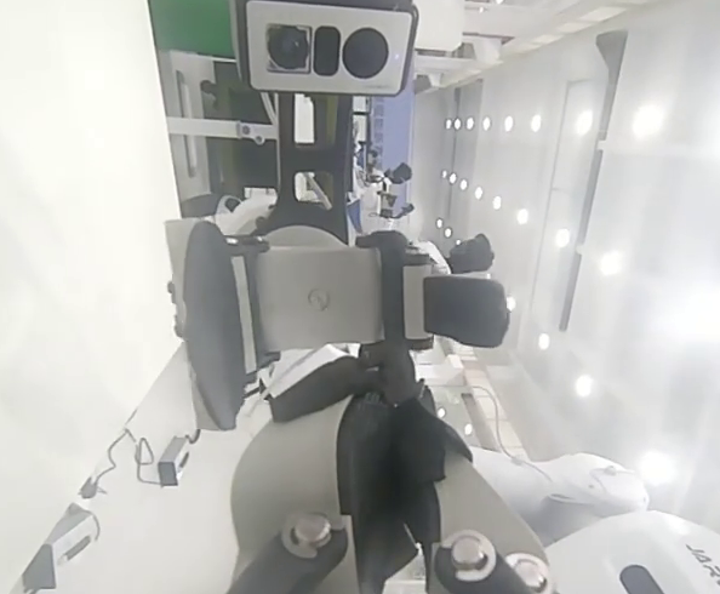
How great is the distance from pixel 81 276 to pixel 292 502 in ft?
1.36

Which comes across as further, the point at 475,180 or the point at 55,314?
the point at 475,180

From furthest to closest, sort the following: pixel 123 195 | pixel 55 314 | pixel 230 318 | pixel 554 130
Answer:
1. pixel 554 130
2. pixel 123 195
3. pixel 55 314
4. pixel 230 318

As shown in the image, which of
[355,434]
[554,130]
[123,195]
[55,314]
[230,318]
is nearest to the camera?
[355,434]

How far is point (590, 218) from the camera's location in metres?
5.73

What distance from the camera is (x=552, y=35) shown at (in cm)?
614.1

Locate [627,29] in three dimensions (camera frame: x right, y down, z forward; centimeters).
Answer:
(242.5, -226.7, 529.1)

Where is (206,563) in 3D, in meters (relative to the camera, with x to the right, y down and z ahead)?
(-0.580, 1.023, 1.930)

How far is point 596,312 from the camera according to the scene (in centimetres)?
553.3

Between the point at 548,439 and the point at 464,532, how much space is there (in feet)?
20.55

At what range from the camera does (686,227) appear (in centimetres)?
410.6

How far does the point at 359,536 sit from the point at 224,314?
8.9cm

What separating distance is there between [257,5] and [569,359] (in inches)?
250.99

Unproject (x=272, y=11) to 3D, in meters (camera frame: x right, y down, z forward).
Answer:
(-0.029, -0.094, 0.221)

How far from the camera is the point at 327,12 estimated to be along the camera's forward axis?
0.22 m

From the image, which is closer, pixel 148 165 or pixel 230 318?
pixel 230 318

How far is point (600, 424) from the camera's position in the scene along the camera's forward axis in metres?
5.23

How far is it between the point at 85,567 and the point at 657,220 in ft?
15.24

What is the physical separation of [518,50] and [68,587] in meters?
6.79

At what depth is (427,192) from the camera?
7.70 metres

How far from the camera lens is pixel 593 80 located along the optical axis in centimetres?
581.6

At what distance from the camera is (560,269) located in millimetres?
6215
